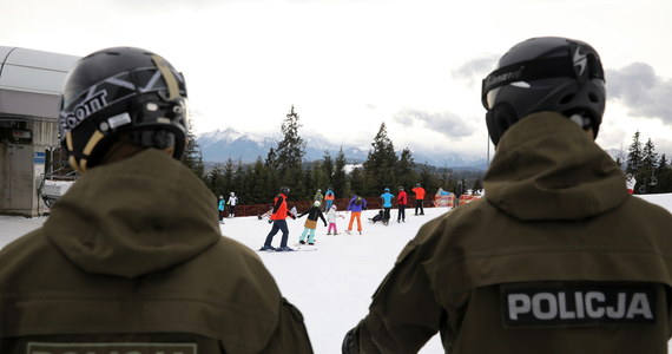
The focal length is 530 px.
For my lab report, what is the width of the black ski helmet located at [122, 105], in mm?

203 millimetres

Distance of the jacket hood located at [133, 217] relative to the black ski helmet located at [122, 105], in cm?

24.2 centimetres

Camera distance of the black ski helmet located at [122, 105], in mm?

1083 millimetres

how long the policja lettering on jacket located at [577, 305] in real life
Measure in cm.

30.1 centimetres

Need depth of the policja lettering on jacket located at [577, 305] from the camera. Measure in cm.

104.7 centimetres

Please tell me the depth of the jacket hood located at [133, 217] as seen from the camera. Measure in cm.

100.5 centimetres

